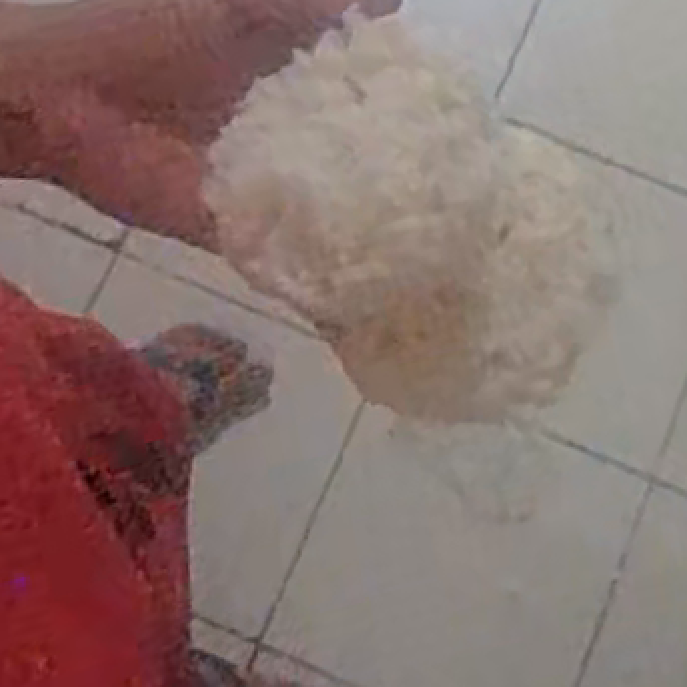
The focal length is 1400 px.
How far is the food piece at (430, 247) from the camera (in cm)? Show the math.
Edges: (259, 81), (571, 378)
Actual size ≈ 13.8 cm
Size in the image = √((571 − 259)² + (378 − 81)²) = 431 px
Depth = focal length × actual size ÷ size in the image = 1400 × 13.8 ÷ 431 = 44.8 cm
